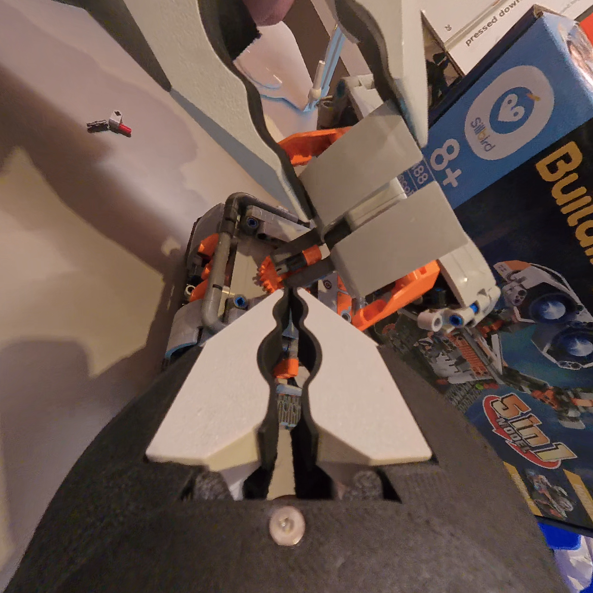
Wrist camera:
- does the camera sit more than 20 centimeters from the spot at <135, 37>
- No
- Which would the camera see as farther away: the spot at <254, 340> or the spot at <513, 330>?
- The spot at <513, 330>
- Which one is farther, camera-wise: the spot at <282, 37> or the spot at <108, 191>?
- The spot at <282, 37>
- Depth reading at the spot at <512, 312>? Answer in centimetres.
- ~21.2 centimeters
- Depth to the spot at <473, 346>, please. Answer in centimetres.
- ~24.1 centimeters
